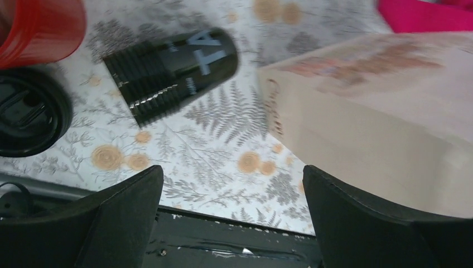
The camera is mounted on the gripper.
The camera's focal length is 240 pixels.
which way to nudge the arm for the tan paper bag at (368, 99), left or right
right
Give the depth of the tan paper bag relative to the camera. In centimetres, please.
about 19 cm
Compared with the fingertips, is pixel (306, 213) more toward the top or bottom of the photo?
bottom
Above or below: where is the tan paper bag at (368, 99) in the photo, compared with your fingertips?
above
